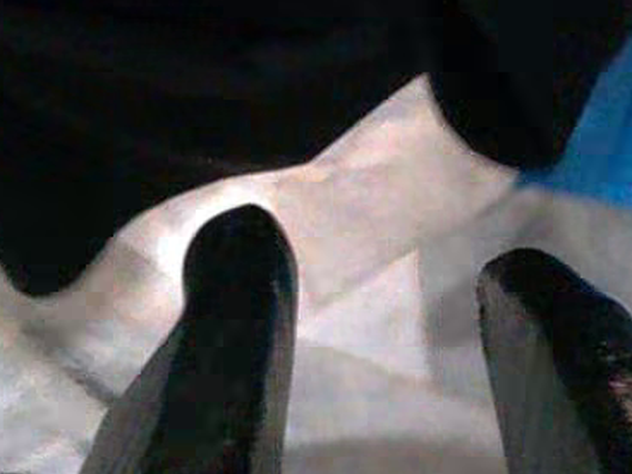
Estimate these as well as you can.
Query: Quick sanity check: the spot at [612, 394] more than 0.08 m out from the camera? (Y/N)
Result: N
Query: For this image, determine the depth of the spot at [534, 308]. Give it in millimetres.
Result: The spot at [534, 308] sits 79 mm from the camera.
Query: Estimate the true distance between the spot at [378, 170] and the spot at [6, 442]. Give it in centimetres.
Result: The distance of the spot at [378, 170] from the spot at [6, 442] is about 50.5 cm.
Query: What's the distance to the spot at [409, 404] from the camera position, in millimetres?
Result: The spot at [409, 404] lies at roughly 718 mm from the camera.
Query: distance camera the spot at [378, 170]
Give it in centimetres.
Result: The spot at [378, 170] appears at a camera distance of 85.2 cm.
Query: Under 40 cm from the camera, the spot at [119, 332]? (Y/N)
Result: N
